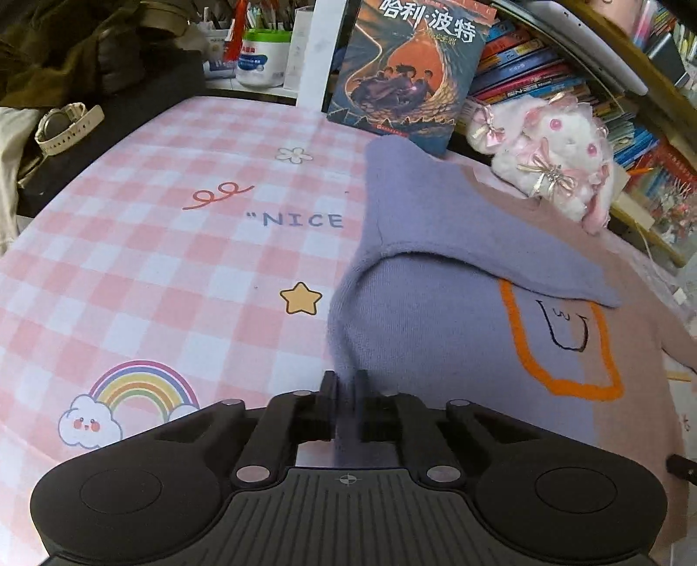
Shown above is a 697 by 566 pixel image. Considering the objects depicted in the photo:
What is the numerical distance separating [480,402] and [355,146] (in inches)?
11.97

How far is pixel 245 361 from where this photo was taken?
0.163 m

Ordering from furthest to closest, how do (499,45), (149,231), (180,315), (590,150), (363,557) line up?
(499,45) > (590,150) > (149,231) > (180,315) > (363,557)

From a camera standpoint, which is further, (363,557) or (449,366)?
(449,366)

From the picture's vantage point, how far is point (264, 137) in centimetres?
31.8

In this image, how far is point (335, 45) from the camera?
32.4cm

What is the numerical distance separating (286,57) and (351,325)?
0.457 m

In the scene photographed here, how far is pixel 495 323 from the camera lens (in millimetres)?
213

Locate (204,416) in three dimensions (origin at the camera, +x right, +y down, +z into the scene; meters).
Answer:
(-0.041, 0.033, 0.082)

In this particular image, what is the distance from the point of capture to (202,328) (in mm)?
167

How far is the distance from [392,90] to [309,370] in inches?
13.94

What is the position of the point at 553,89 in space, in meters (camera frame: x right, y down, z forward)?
(0.332, -0.343, 0.368)

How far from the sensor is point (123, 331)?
15.3 cm

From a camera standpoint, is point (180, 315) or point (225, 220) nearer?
point (180, 315)

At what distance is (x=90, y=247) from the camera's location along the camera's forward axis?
0.586 feet

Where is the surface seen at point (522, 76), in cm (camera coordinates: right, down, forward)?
(27.4, -35.6, 37.0)

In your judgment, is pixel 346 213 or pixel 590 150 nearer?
pixel 346 213

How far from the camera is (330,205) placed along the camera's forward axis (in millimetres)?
262

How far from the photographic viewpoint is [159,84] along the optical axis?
29.6 cm

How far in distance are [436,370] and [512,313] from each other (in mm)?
92

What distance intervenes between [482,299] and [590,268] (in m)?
0.194

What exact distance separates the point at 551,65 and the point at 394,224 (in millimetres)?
436

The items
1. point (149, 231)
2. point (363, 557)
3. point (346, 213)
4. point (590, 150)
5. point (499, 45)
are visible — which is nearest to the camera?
point (363, 557)
